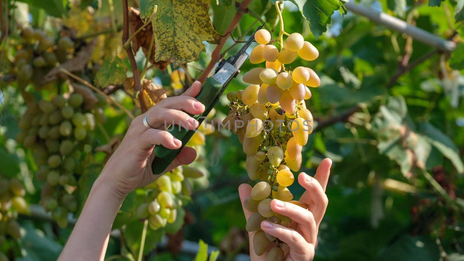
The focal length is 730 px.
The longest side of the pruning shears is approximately nineteen centimetres.
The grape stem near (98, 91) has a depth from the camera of ninety-six centimetres.
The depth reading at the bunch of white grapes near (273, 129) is seventy-four centimetres.
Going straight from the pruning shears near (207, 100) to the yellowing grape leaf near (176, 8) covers thirteen centimetres.
